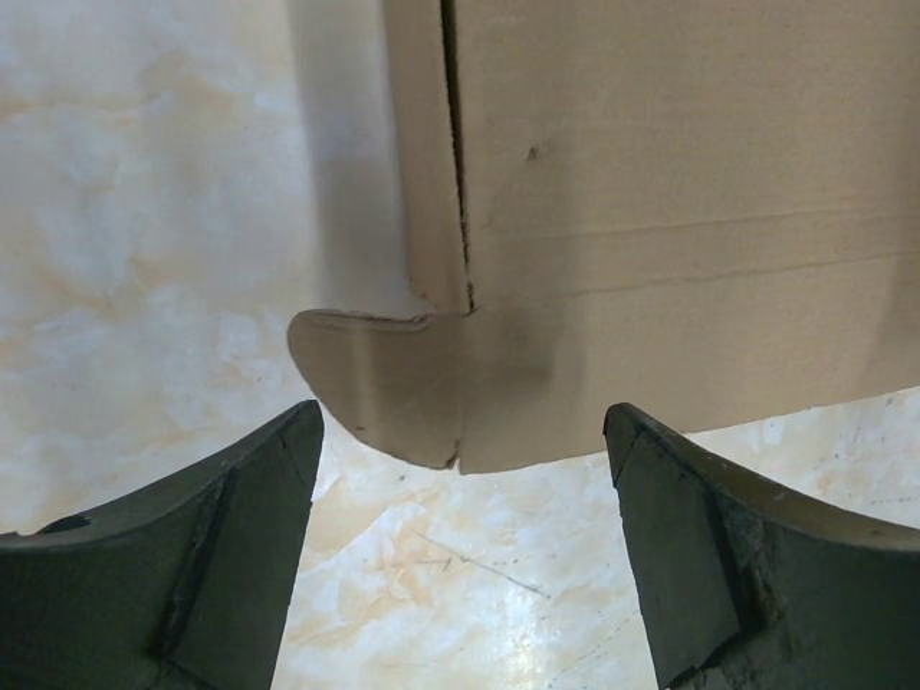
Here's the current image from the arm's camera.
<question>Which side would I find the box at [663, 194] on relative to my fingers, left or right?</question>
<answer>That's right.</answer>
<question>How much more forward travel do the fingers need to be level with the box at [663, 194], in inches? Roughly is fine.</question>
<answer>Approximately 2 in.</answer>
